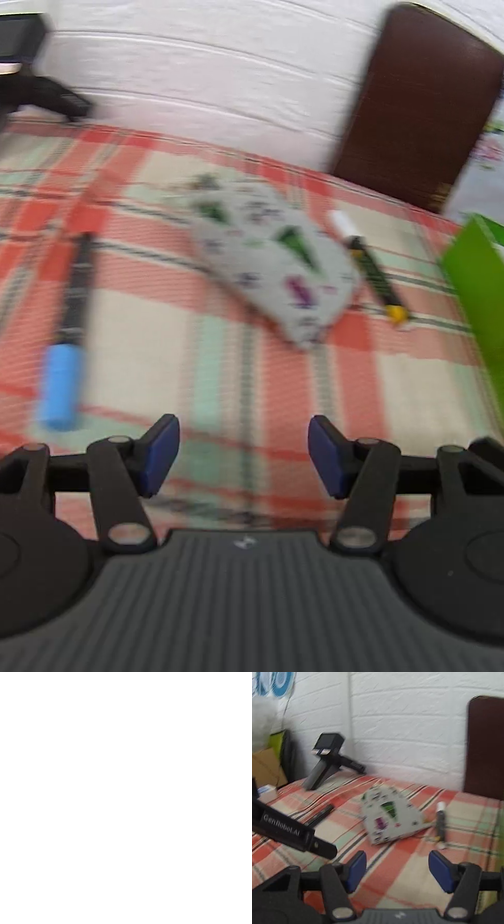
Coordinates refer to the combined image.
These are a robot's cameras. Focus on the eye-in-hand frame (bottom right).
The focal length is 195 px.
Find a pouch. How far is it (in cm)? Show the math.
Location: (390, 816)
Opposite edges: (362, 819), (413, 805)
Apparent size = √((413 − 362)² + (819 − 805)²) = 53 px
True size ≈ 8.9 cm
Distance = focal length × true size / apparent size = 195 × 8.9 / 53 = 32.7 cm
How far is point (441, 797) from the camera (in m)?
0.45
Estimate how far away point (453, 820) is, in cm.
34.9
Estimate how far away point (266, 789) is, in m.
0.43
